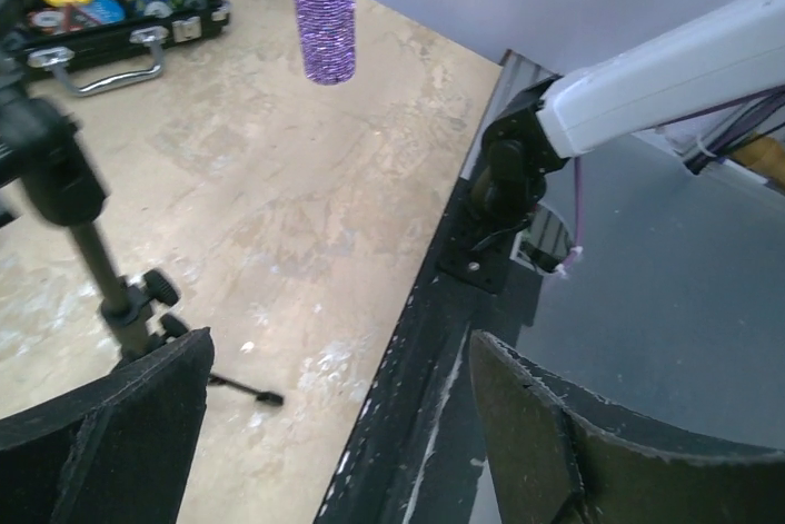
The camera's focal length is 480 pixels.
### How far ahead of your fingertips is the tripod stand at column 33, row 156, counting only the way the gripper faces (inches)? Answer in a sentence.
The approach depth from the fingertips to the tripod stand is about 0.9 inches.

### left or right for the tripod stand
Answer in a sentence.
Relative to my fingers, the tripod stand is on my left.

### Quick one: is the glittery purple microphone leftward of the tool tip?
Yep

### The glittery purple microphone — how far ahead of the fingertips along the approach axis (inches)? Answer in a sentence.
Along the tool axis, the glittery purple microphone sits beyond the tool tip by 9.1 inches.

